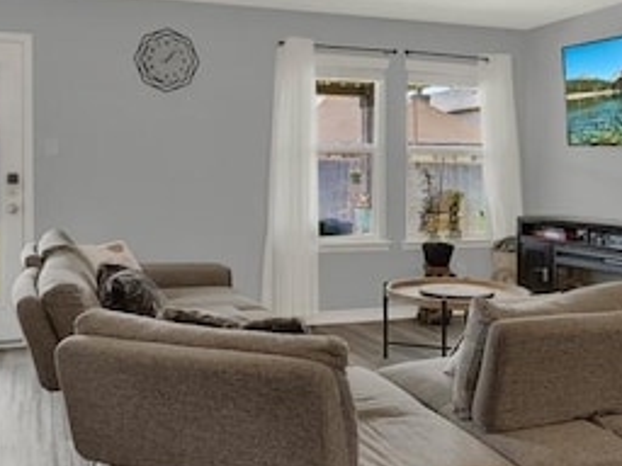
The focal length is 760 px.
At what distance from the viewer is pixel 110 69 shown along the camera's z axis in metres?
5.21

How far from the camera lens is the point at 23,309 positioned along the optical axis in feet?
9.15

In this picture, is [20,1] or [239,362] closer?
[239,362]

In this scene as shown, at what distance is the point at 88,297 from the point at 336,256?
3.39 meters

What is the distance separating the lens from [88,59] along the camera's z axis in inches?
203

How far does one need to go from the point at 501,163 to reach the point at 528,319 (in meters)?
4.37

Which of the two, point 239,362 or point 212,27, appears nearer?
point 239,362

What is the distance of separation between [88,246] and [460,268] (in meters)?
3.12

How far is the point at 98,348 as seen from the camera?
188 centimetres

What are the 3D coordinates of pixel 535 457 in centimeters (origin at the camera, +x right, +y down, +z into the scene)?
(62, 62, 214)

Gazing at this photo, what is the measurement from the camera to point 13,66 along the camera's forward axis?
4.96 metres

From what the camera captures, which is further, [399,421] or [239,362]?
[399,421]

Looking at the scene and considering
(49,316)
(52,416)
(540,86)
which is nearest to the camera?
(49,316)

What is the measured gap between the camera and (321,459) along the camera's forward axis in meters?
1.82

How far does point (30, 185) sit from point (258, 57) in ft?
6.17

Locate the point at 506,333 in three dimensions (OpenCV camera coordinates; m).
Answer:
(0.55, 0.28, 2.16)

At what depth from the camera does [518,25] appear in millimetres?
6331

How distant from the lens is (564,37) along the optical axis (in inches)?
240

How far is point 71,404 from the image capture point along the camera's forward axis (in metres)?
1.93

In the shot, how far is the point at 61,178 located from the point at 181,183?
0.82 metres

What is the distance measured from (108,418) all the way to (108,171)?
11.7 feet

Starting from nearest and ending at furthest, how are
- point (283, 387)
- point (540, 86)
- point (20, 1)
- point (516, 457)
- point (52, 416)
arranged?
point (283, 387) → point (516, 457) → point (52, 416) → point (20, 1) → point (540, 86)

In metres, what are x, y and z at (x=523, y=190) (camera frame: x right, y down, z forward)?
(1.85, -0.38, 6.58)
